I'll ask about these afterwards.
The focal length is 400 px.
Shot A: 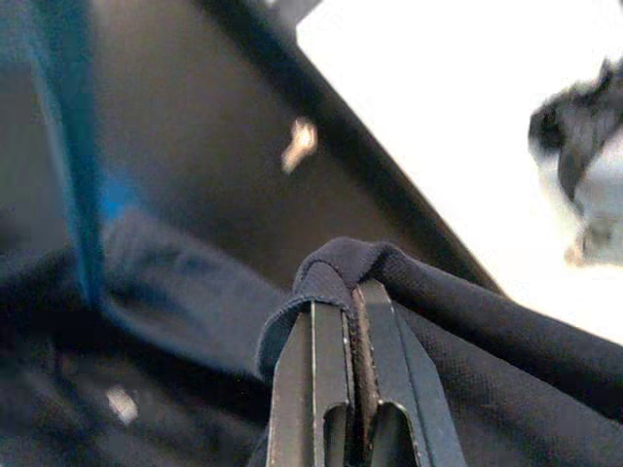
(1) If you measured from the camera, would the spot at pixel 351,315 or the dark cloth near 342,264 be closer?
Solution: The spot at pixel 351,315 is nearer.
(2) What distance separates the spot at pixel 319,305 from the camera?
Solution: That's 83 mm.
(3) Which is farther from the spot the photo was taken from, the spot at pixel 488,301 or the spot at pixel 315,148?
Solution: The spot at pixel 315,148 sits farther back.
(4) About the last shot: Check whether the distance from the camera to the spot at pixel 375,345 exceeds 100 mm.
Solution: No
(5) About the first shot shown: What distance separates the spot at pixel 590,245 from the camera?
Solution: Depth: 1058 mm.
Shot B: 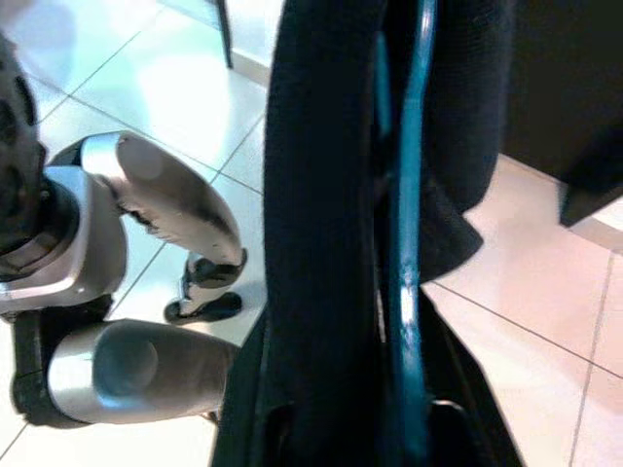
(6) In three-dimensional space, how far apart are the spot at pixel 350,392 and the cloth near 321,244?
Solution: The distance is about 26 mm.
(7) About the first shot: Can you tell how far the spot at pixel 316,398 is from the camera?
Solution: About 67 mm.
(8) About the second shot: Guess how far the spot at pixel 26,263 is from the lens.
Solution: Around 281 mm.
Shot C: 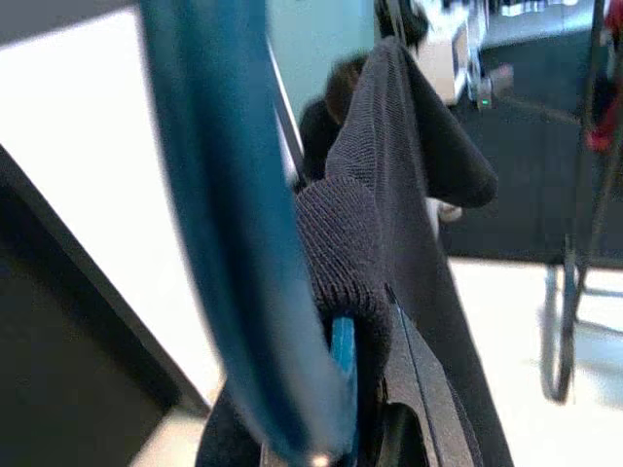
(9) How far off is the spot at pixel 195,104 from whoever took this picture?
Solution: About 61 mm.
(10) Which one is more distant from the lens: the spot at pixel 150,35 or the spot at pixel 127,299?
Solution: I'd go with the spot at pixel 127,299.
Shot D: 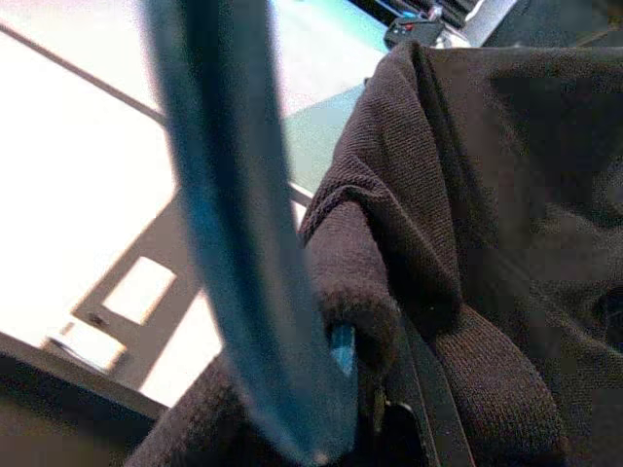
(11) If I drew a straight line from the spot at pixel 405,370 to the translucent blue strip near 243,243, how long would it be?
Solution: Around 41 mm.
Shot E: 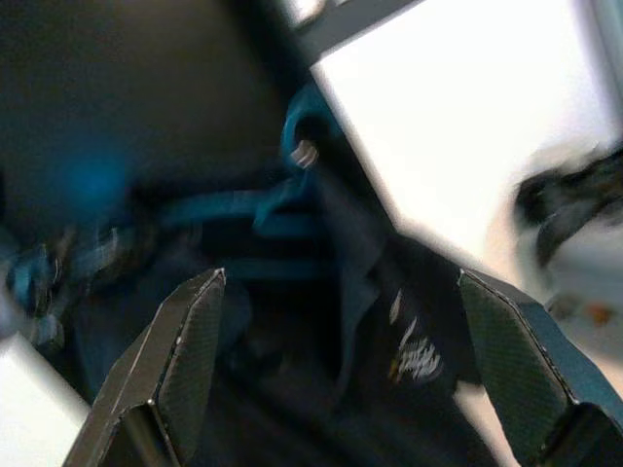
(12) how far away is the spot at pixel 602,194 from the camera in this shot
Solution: 903 mm.
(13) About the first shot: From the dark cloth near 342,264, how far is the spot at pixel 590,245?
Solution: About 1212 mm apart.
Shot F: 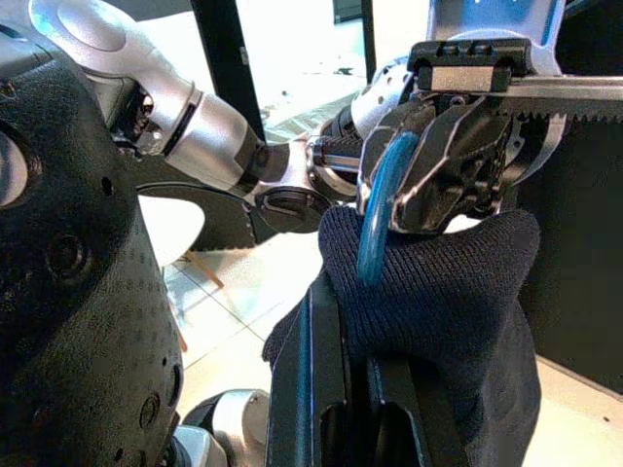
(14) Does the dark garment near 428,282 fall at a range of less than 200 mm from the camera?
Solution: Yes
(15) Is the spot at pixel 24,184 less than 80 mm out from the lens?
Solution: No
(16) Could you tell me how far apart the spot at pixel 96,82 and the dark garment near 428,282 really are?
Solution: ~244 mm
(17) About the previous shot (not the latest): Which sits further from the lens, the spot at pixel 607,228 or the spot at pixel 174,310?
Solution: The spot at pixel 607,228, it's more distant.
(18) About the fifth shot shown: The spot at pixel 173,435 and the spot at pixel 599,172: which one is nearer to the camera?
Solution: It's the spot at pixel 173,435.
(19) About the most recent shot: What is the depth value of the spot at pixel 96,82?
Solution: 235 mm from the camera.
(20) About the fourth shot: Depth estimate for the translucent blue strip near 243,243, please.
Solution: Roughly 49 mm.
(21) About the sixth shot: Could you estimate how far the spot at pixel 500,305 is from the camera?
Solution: About 73 mm from the camera.
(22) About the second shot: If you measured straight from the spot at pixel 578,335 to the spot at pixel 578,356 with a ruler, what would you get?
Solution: Somewhere around 49 mm.
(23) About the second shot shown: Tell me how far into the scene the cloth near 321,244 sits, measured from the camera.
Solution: About 66 mm.
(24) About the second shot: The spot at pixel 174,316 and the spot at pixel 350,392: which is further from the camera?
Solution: The spot at pixel 174,316, it's more distant.
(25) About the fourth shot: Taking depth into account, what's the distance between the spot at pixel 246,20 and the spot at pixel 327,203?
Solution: Estimated: 42 mm.
